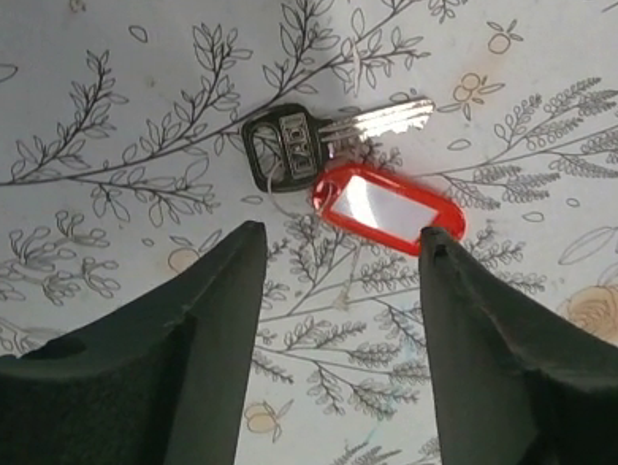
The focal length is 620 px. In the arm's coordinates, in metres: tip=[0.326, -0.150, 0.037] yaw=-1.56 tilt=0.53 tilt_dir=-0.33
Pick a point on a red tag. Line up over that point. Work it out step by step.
Red tag: at (374, 205)
Where the gripper would land: (318, 193)
Error right in the image ≈ 0.017 m
Error up in the image ≈ -0.005 m
Image right, in the arm's axes = (cos(yaw), sin(yaw)) = (cos(-1.56), sin(-1.56)) = (0.011, -1.000)
Image up, in the arm's axes = (-sin(yaw), cos(yaw)) = (1.000, 0.011)
Move = error right · image right + error up · image up = 0.017 · (0.011, -1.000) + (-0.005) · (1.000, 0.011) = (-0.005, -0.017) m
Goal = tip + move = (0.326, -0.150) + (-0.005, -0.017) = (0.321, -0.167) m
Distance to move = √((-0.005)² + (-0.017)²) = 0.018 m
Lined up before moving (within 0.02 m)? 0.018 < 0.02, so yes
